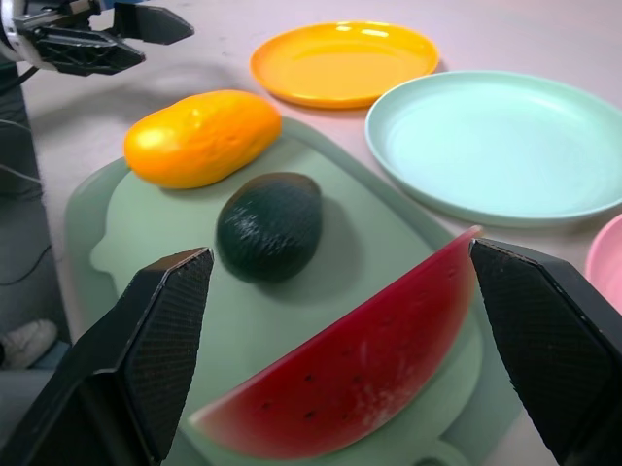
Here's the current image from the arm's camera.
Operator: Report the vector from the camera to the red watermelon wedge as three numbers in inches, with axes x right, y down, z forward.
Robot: (0.5, 1.8, 4.7)
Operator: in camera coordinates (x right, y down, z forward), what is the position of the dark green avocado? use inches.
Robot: (-0.7, 0.0, 7.5)
